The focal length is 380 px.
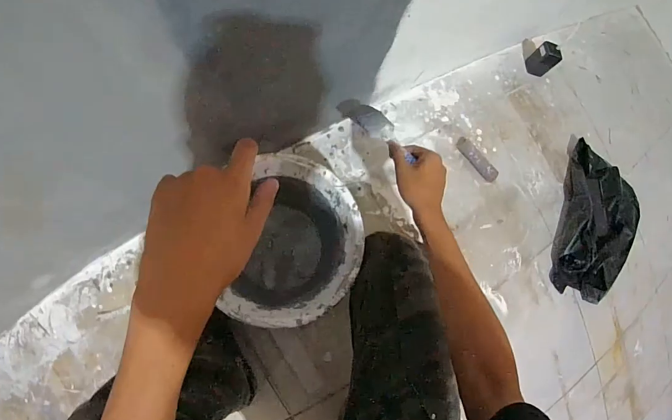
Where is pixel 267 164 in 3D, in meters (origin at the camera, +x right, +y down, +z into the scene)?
(-0.114, -0.079, 0.635)

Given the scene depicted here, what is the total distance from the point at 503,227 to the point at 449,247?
1.463ft

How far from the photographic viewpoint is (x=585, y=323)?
0.838 metres

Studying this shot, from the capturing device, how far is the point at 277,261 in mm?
786

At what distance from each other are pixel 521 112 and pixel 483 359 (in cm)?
75.1

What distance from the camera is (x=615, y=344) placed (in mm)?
835

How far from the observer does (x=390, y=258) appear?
60.4cm

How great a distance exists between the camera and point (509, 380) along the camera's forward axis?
14.83 inches

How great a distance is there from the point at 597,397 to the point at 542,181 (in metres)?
0.625

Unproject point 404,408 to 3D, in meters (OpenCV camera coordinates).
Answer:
(0.105, 0.273, 0.479)

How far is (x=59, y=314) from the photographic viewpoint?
0.693m

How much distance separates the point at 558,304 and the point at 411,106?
0.616 meters

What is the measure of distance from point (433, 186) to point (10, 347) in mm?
1011

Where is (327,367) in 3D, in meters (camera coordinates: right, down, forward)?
(-0.012, 0.332, 0.761)

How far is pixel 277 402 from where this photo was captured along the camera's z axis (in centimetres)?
73.1

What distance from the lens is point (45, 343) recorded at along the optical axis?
0.667 m

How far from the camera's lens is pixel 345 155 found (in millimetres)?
844
